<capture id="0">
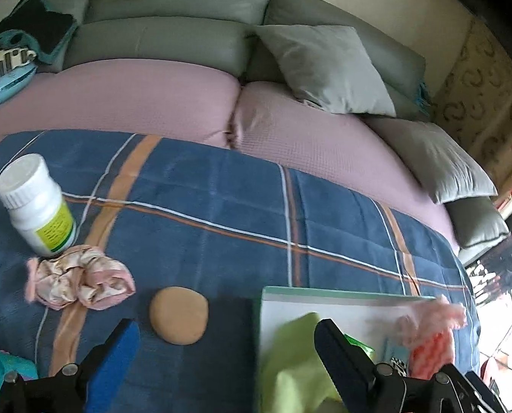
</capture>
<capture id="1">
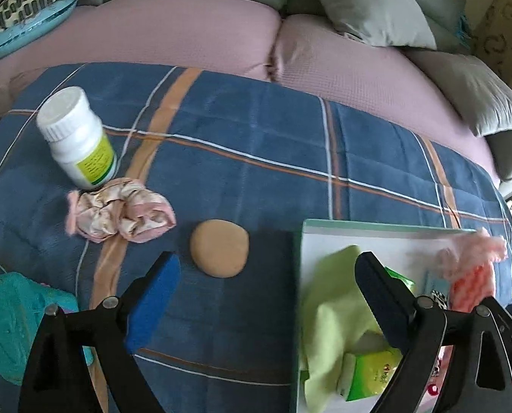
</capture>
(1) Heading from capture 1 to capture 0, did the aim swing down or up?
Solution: up
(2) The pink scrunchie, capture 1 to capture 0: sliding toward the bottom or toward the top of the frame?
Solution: toward the bottom
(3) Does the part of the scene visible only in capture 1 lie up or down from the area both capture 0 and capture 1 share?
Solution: down
